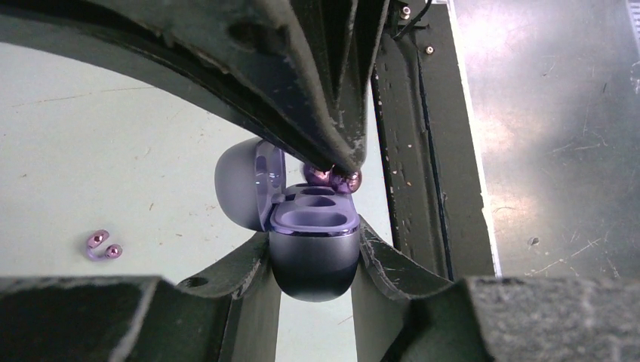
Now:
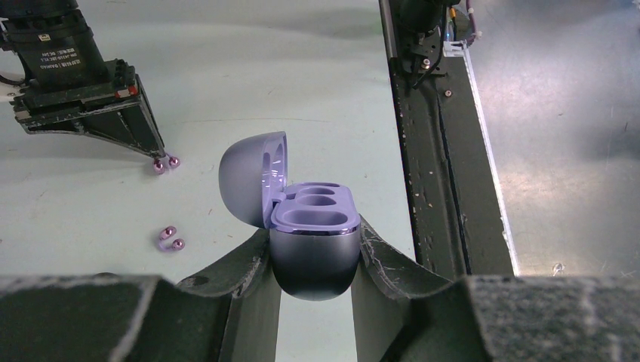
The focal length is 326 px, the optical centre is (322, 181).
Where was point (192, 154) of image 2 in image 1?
[119, 133]
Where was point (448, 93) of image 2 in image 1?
[430, 49]
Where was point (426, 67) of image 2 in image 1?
[406, 17]
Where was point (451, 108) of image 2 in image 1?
[432, 69]
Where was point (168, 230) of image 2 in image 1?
[98, 236]
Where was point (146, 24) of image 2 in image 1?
out of view
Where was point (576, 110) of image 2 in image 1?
[560, 69]
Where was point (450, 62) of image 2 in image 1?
[433, 10]
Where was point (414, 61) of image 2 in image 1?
[393, 9]
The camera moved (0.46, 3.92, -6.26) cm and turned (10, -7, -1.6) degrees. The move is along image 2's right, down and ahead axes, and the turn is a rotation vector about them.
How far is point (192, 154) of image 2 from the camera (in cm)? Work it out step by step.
Same point in image 1: (119, 133)
Lens distortion: small
Corrected for the turn = (119, 133) rotated by (-10, 7, 1.6) degrees = (173, 187)
Disparity in y = 187 − 154 = 33 px
Pixels from centre = 187 − 181 = 6 px
Depth = (focal length × move down − pixels from centre × move ahead) / disparity = (326 × 3.92 − 6 × (-6.26)) / 33 = (1277.92 − (-37.56)) / 33 = 1315.48 / 33 = 39.9 cm
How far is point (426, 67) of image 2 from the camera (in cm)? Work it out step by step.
Same point in image 1: (406, 17)
Lens distortion: small
Corrected for the turn = (406, 17) rotated by (-10, 7, 1.6) degrees = (446, 81)
Disparity in x = 446 − 426 = 20 px
Pixels from centre = 446 − 322 = 124 px
Depth = (focal length × move right − pixels from centre × move ahead) / disparity = (326 × 0.46 − 124 × (-6.26)) / 20 = (149.96 − (-776.24)) / 20 = 926.2 / 20 = 46.3 cm
